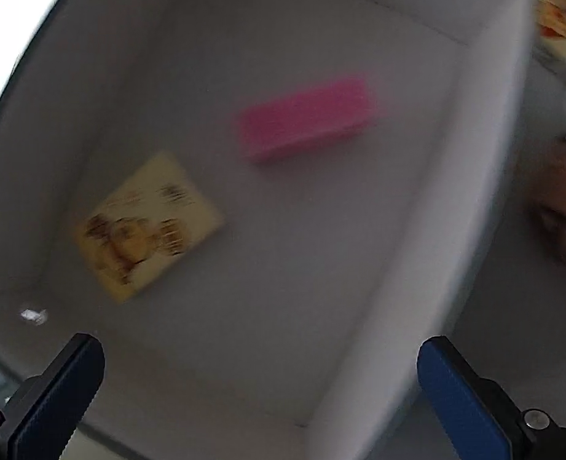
Query: The pink sponge at 305,117 is how far from the camera?
[a] 3 centimeters [b] 8 centimeters [c] 17 centimeters
Result: c
Query: How much distance separates the camera from the white box at 494,128?
[a] 14 centimeters [b] 4 centimeters [c] 7 centimeters [d] 2 centimeters
Result: a
Query: How much distance separates the camera from the yellow cartoon sponge at 150,228?
[a] 20 centimeters [b] 32 centimeters
Result: a
Query: Which one is closer up, pixel 366,167 or pixel 502,46?
[a] pixel 366,167 [b] pixel 502,46
Result: b
